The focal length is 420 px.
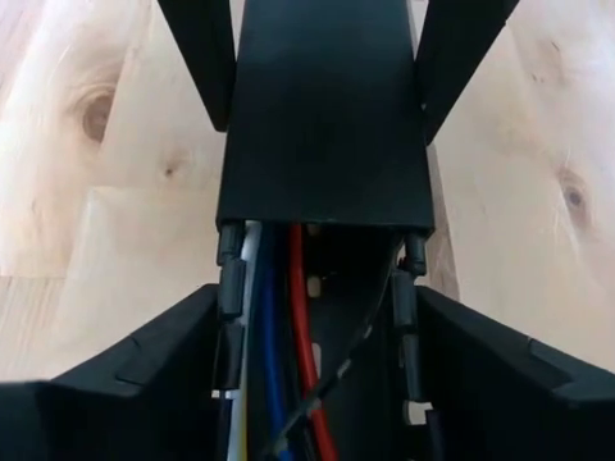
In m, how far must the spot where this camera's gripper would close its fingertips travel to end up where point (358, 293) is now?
0.03

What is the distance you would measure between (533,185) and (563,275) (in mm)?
37

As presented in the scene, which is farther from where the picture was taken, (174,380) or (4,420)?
(174,380)

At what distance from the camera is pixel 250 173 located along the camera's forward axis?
3.84 inches

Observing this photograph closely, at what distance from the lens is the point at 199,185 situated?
15.2 centimetres

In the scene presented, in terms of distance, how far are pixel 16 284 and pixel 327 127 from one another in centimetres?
11.3

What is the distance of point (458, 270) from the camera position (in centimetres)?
14.4

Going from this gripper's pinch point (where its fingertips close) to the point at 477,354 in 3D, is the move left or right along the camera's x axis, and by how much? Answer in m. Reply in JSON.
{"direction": "right", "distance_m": 0.027}

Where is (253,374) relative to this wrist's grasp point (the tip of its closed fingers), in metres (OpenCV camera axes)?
(-0.019, 0.021, 0.008)

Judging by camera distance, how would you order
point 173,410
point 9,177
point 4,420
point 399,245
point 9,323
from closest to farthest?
point 4,420 < point 173,410 < point 399,245 < point 9,323 < point 9,177

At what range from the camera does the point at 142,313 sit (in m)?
0.13

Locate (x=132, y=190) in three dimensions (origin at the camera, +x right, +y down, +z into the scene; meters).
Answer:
(-0.064, -0.015, 0.149)

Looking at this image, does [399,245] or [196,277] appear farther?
[196,277]

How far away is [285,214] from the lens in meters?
0.09

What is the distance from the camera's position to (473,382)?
7.8 centimetres

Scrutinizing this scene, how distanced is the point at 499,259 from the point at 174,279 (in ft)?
0.36

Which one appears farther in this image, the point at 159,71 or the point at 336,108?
the point at 159,71

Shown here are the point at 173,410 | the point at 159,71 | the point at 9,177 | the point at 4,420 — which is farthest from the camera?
the point at 159,71

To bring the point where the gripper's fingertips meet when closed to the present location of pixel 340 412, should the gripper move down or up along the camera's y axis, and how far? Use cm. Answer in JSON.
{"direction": "down", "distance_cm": 3.2}

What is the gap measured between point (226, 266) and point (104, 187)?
0.279 feet

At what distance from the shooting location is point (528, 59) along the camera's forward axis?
0.19 m

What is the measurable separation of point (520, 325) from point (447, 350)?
0.07 m

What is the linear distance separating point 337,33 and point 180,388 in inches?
3.99

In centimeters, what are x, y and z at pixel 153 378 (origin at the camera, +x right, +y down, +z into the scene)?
(-2.3, 2.2, 5.9)

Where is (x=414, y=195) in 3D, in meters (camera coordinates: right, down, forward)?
(0.024, -0.008, 0.097)

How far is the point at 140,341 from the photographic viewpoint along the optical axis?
71mm

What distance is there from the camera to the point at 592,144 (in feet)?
0.57
